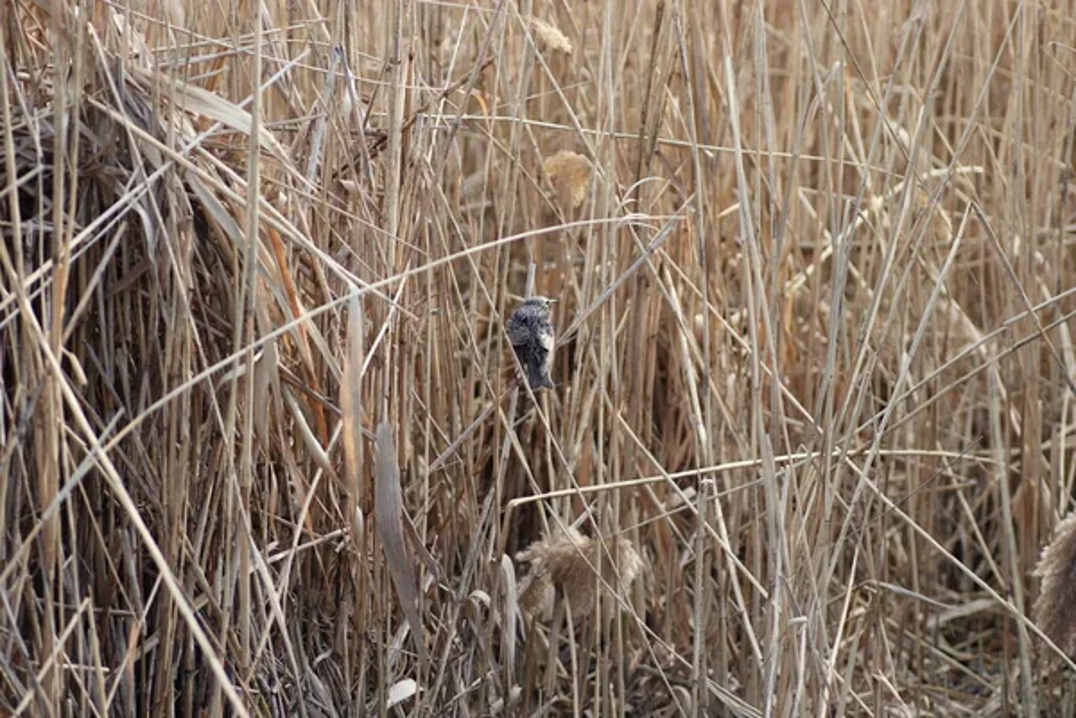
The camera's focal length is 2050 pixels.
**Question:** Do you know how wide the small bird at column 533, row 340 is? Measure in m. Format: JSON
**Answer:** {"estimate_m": 0.061}

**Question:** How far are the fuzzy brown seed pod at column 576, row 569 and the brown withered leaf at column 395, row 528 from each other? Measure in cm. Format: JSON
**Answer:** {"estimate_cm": 35.5}

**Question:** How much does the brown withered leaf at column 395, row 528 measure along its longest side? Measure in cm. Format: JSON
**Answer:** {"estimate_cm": 32.6}

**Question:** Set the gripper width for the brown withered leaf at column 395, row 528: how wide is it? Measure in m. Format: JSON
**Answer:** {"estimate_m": 0.035}

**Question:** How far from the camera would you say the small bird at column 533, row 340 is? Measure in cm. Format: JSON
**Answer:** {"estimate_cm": 289.6}

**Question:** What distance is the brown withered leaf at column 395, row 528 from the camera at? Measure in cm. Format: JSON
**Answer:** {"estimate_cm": 281.9}

